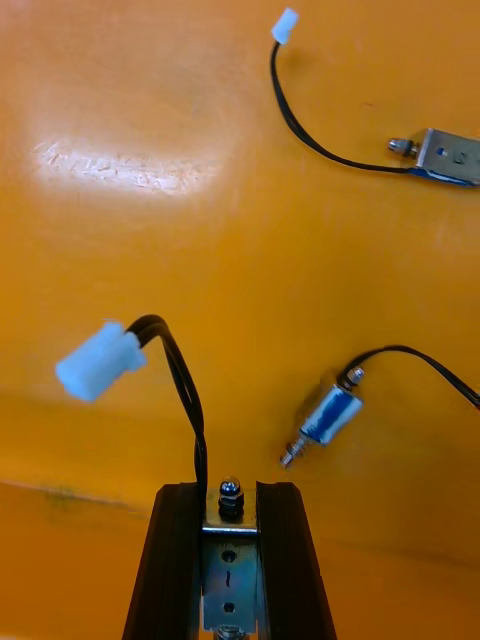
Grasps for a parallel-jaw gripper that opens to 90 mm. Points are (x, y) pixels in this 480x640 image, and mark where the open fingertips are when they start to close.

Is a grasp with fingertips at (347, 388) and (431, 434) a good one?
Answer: No

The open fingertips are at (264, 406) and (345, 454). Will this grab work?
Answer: Yes

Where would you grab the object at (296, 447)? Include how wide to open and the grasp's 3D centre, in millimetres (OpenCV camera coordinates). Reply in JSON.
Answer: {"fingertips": [[283, 394], [352, 435]], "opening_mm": 38, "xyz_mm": [40, 48, 178]}

